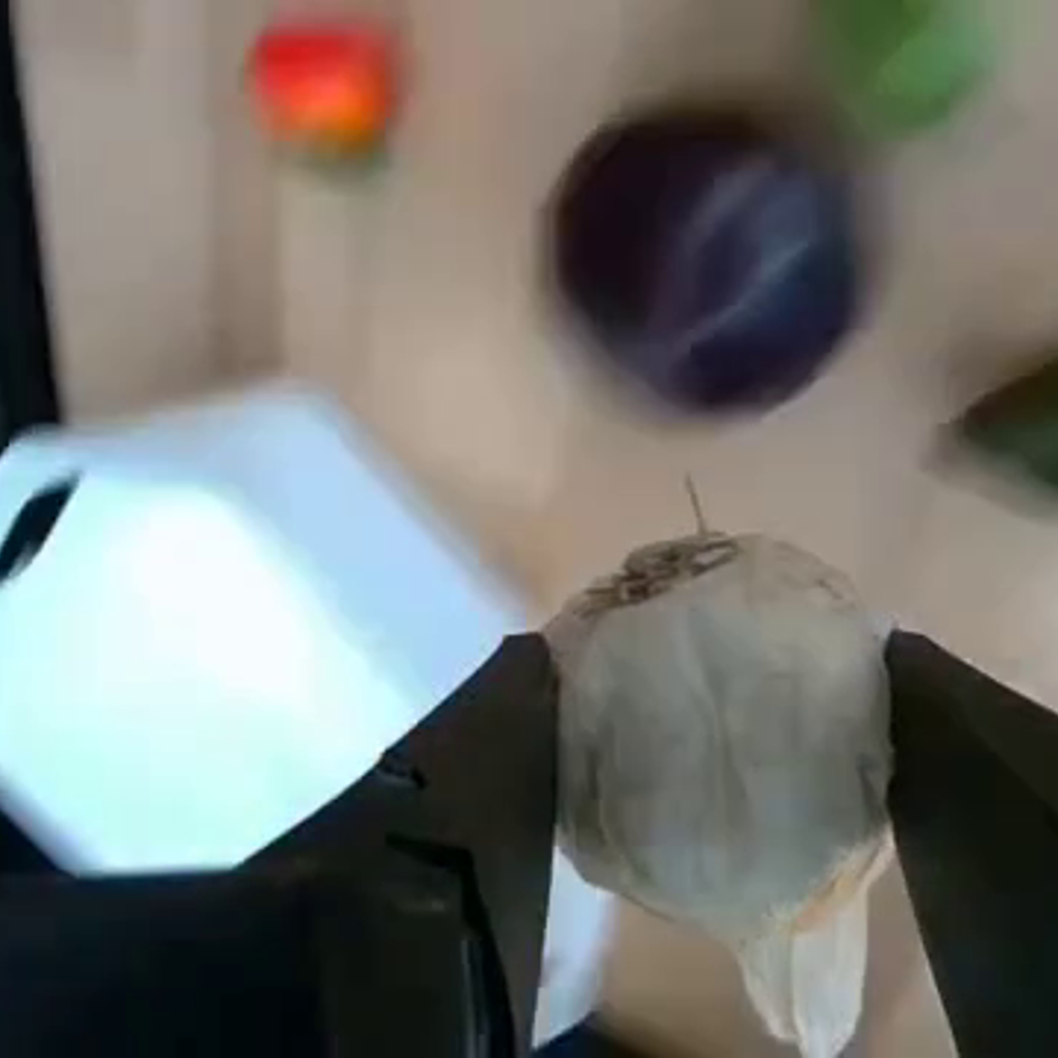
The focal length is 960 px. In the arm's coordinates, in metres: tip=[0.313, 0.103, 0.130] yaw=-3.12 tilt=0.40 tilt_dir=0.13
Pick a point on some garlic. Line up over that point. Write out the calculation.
Garlic: pixel (721, 812)
Going straight down, the gripper lands at: (712, 693)
Error right in the picture ≈ 0.006 m
Error up in the picture ≈ -0.003 m
Picture right, in the arm's axes = (cos(yaw), sin(yaw)) = (cos(-3.12), sin(-3.12)) = (-1.000, -0.022)
Picture up, in the arm's axes = (-sin(yaw), cos(yaw)) = (0.022, -1.000)
Move = error right × picture right + error up × picture up = 0.006 × (-1.000, -0.022) + (-0.003) × (0.022, -1.000) = (-0.006, 0.003) m
Target = tip + move = (0.313, 0.103) + (-0.006, 0.003) = (0.307, 0.106) m
Distance to move = √((-0.006)² + 0.003²) = 0.007 m
Lined up to begin with (within 0.02 m)? 0.007 < 0.02, so yes
